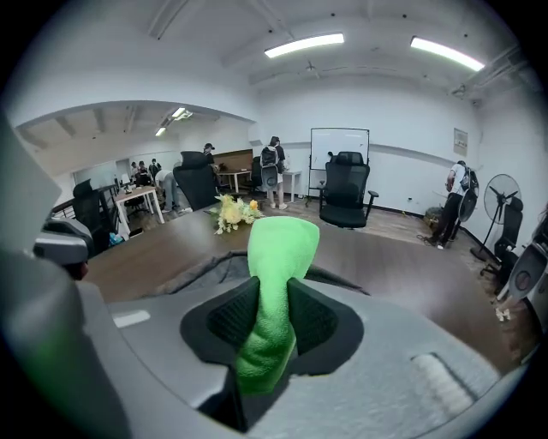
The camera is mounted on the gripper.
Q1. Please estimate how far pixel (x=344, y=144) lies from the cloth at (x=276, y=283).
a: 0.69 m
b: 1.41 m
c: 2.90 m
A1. c

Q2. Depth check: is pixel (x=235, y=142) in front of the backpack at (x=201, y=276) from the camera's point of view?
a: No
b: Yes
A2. a

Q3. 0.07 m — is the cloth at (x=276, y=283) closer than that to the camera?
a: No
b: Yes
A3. a

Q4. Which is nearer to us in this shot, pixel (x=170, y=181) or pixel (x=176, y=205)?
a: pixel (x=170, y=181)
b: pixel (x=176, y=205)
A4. a

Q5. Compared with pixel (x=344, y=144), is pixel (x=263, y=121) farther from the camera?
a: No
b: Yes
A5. b

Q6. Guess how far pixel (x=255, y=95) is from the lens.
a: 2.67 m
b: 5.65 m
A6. a

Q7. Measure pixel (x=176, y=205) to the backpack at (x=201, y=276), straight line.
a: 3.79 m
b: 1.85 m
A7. a

